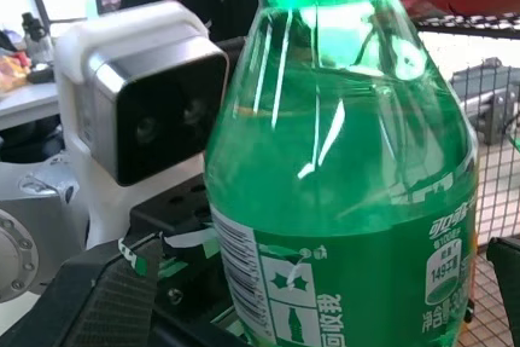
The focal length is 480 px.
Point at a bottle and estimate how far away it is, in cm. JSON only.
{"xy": [368, 214], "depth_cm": 9.2}
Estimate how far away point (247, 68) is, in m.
0.098
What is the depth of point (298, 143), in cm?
9.4
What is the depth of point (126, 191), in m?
0.154
